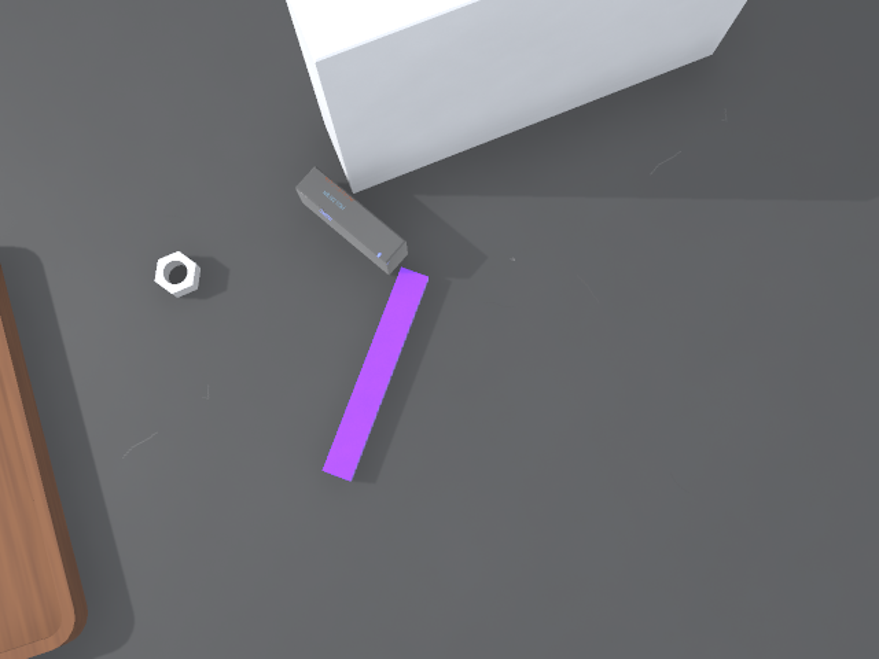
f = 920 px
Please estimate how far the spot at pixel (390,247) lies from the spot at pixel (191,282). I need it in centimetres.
Approximately 10 cm
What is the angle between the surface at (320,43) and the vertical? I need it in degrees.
Approximately 90°
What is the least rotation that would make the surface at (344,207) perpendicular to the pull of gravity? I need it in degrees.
Approximately 0°
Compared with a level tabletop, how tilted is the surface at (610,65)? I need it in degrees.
Approximately 90°
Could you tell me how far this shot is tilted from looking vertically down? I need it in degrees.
Approximately 9°
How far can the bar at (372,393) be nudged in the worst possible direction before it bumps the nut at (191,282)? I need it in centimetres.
Approximately 9 cm
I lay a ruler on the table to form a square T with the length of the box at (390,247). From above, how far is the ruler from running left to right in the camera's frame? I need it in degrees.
Approximately 51°
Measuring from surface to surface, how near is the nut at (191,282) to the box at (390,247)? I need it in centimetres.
Approximately 6 cm
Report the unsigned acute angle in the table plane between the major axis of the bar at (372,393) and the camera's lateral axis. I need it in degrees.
Approximately 70°
